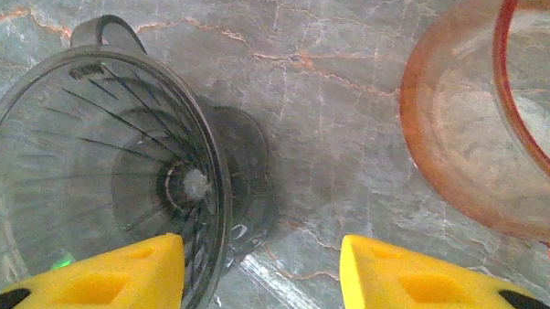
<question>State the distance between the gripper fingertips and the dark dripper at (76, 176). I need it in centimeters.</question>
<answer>10.5</answer>
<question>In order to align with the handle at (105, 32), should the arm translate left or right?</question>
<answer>left</answer>
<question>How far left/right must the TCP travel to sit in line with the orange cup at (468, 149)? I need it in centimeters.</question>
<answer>9.0 right</answer>
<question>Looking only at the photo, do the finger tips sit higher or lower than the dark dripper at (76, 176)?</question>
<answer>lower</answer>
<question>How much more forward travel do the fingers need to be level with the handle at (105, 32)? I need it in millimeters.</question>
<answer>71</answer>
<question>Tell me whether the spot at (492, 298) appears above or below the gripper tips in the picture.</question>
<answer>below</answer>
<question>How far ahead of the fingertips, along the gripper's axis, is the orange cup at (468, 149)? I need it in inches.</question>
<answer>2.6</answer>
